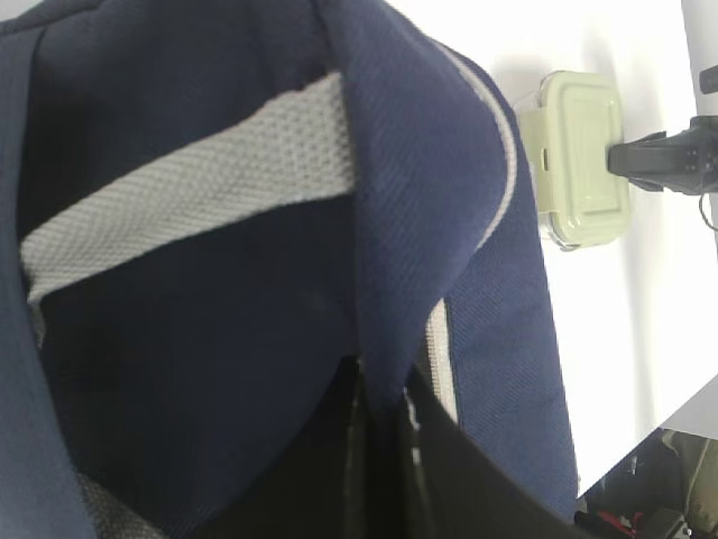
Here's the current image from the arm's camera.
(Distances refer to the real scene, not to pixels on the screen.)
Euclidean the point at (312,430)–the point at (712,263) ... 73 centimeters
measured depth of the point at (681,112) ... 63 centimeters
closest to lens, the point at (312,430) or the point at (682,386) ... the point at (312,430)
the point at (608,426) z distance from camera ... 53 centimeters
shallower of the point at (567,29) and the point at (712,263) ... the point at (567,29)
